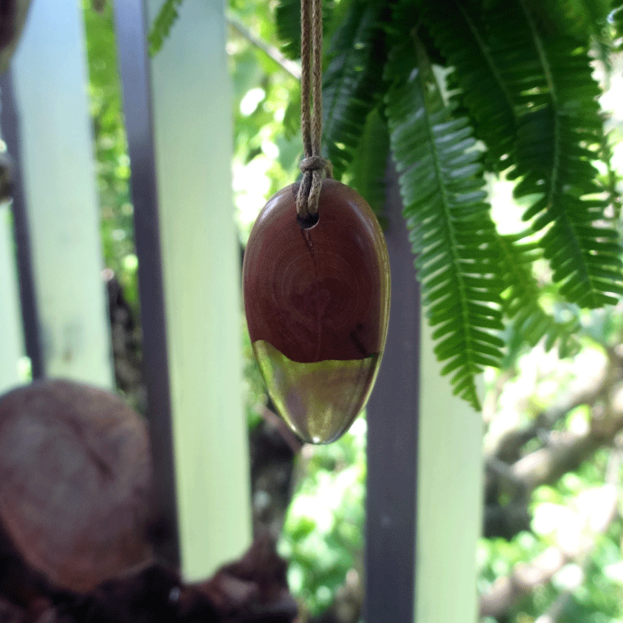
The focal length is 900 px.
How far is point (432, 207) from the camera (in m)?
0.21
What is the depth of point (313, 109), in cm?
17.6
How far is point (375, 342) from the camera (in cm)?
18.5
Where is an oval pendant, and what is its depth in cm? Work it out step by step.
Pixel: (318, 308)
Edge pixels: (318, 443), (324, 181)
Apparent size = sqrt((324 - 318)^2 + (443 - 181)^2) = 262 px
True size: about 5.3 cm
Depth = focal length * true size / apparent size = 900 * 5.3 / 262 = 18.2 cm
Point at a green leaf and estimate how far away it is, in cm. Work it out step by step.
Pixel: (446, 222)
Edge pixels: (404, 50), (479, 405)
Apparent size = sqrt((479 - 404)^2 + (405 - 50)^2) = 363 px
True size: about 8.5 cm
Depth = focal length * true size / apparent size = 900 * 8.5 / 363 = 21.1 cm
